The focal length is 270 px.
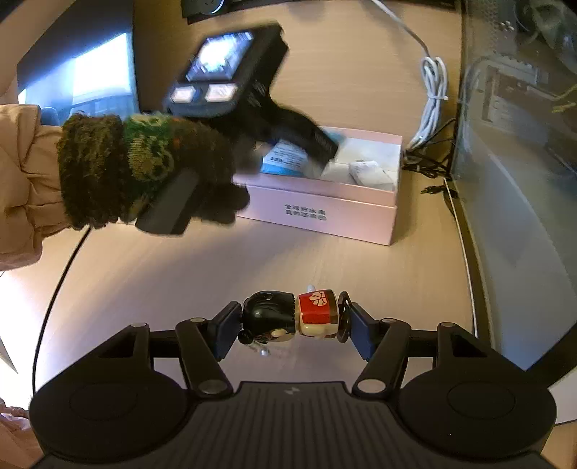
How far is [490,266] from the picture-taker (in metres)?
0.187

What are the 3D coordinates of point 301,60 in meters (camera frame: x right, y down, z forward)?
(0.012, -0.317, 0.386)

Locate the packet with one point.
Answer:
[285,159]

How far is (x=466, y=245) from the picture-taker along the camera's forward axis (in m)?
0.239

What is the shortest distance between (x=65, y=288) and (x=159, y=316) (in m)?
0.182

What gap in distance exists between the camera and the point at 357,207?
0.268 metres

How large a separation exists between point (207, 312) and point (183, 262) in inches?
3.28

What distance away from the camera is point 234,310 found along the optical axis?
4.74 inches

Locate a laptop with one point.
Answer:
(90, 79)

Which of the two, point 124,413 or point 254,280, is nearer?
point 124,413

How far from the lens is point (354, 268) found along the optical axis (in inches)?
10.53

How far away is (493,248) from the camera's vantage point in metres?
0.188

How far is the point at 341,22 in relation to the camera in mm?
318

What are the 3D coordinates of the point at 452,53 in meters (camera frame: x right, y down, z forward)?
(0.247, -0.298, 0.285)

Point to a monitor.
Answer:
(519, 162)

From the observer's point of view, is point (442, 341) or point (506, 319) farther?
point (506, 319)

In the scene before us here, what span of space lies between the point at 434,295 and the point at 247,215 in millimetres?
240

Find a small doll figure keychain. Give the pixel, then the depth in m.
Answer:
(291, 316), 0.124 m

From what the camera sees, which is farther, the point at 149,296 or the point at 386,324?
the point at 149,296

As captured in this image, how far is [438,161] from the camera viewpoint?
1.327 feet

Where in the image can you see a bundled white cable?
(430,101)

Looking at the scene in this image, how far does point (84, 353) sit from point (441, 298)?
0.363 m
